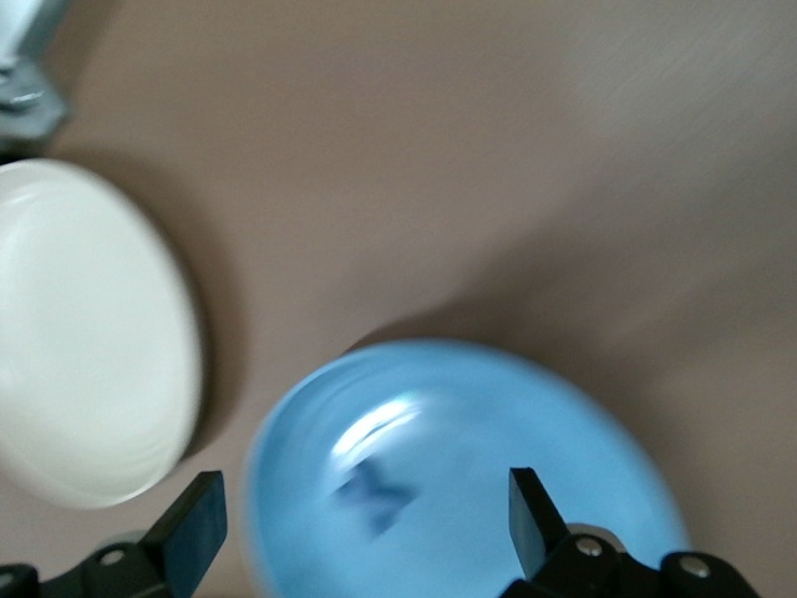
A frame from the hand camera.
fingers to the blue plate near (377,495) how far approx 11 centimetres
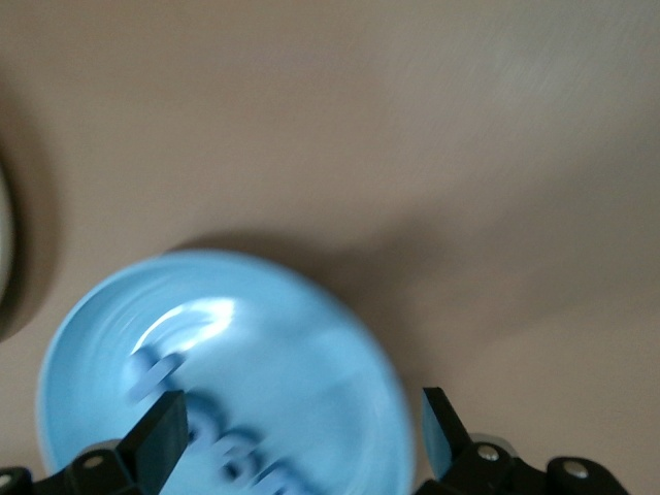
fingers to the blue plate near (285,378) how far approx 6 centimetres
